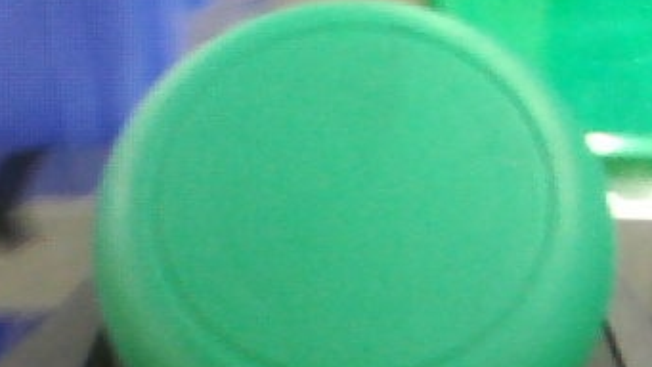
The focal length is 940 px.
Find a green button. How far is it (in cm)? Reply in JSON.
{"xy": [354, 230], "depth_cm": 7.4}
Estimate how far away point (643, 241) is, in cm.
37.8
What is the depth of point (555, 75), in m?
0.49
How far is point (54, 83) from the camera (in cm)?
38.6
